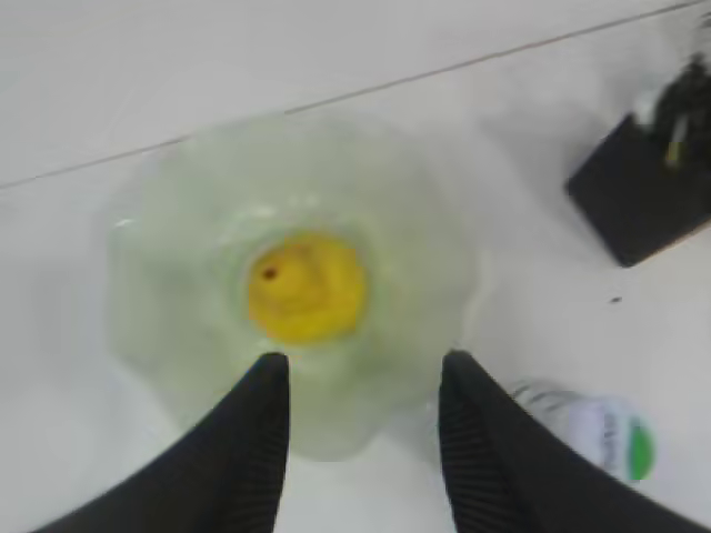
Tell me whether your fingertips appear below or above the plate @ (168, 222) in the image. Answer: Below.
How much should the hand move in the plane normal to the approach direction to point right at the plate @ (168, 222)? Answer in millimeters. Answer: Left by 120 mm, then down by 34 mm.
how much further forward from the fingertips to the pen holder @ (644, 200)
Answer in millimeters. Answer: 223 mm.
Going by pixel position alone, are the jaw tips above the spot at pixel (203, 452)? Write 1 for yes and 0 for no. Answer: 1.
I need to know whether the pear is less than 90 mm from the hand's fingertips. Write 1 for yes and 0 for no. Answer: 0
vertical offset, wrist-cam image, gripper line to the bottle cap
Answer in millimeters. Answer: Down by 55 mm.
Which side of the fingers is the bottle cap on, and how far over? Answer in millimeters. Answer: Right by 83 mm.
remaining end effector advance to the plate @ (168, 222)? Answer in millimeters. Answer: 221 mm.
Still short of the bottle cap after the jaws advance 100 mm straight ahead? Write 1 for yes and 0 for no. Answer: 0
